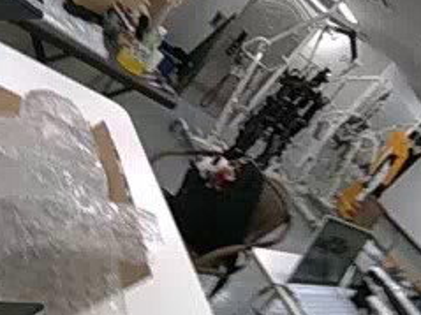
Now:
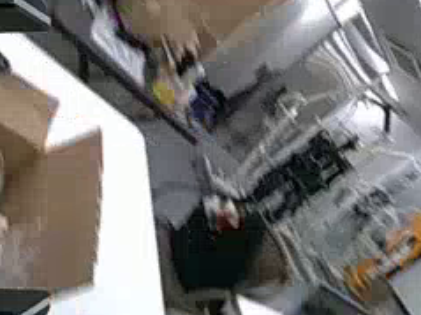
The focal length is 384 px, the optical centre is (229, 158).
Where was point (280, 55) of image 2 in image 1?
[234, 0]
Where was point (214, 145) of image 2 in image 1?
[187, 105]
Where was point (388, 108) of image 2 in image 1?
[353, 33]
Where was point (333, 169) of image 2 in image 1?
[309, 105]
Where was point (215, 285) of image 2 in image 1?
[228, 244]
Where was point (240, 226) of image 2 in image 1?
[236, 178]
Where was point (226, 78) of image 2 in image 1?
[183, 34]
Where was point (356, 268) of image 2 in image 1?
[345, 194]
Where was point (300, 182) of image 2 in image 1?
[279, 124]
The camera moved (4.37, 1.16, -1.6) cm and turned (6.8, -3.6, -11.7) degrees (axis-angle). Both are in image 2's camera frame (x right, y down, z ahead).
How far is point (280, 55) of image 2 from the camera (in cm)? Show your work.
In image 1: (234, 0)
Lens distortion: small
With the camera's turn undone = (234, 0) rotated by (-6.8, 3.6, 11.7) degrees = (284, 57)
Shift in x = 284 - 280 = 4 px, too small to triangulate
Depth by eye: about 545.0 cm
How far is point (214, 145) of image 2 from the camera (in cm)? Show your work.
In image 1: (187, 105)
Lens distortion: small
With the camera's turn undone = (187, 105) rotated by (-6.8, 3.6, 11.7) degrees = (218, 146)
Shift in x = 218 - 214 = 4 px, too small to triangulate
Depth by eye: about 468.6 cm
